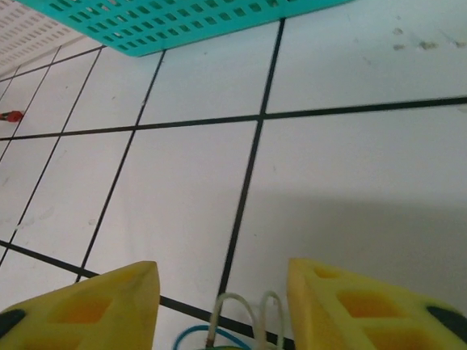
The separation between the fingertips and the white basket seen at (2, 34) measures 0.380 m.
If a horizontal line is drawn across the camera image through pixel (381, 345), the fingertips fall above it.
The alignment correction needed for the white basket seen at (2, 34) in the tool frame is 0.234 m to the left and 0.041 m up.
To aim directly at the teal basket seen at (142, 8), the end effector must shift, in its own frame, up.
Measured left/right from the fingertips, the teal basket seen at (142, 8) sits 0.047 m to the left.
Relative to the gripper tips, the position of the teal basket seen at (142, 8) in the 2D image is higher.
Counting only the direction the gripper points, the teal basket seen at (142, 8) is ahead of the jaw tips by 0.147 m.
